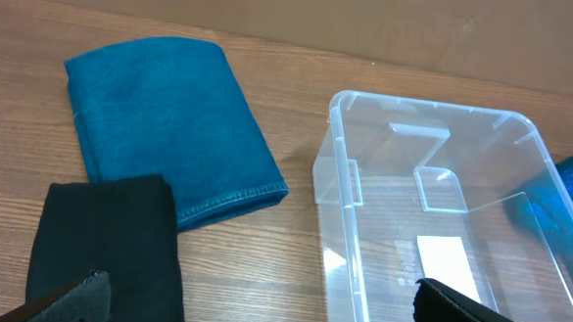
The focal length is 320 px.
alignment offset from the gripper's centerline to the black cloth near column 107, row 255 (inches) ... left 6, then down 5
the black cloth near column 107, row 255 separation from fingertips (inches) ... 11
